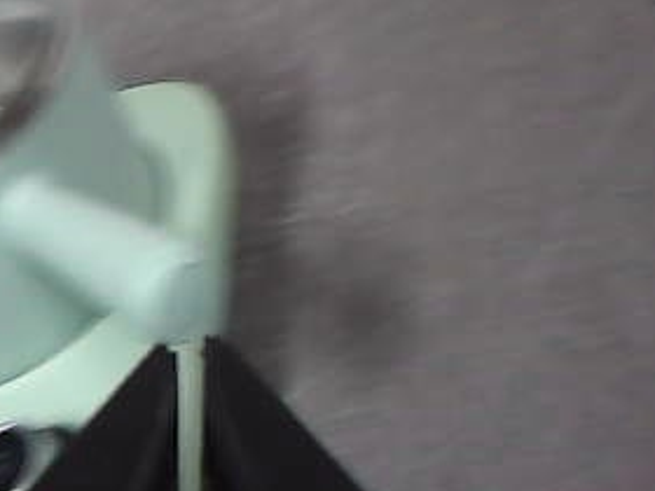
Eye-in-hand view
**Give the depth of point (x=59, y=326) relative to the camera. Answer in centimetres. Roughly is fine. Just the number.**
38

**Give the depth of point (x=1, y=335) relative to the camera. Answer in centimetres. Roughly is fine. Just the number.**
37

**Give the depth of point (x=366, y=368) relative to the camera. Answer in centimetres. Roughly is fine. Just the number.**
41

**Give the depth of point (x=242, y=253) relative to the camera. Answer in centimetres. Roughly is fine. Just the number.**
47

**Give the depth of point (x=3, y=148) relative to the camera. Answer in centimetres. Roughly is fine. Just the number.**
34

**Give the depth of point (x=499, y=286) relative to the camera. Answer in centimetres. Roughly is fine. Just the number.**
42

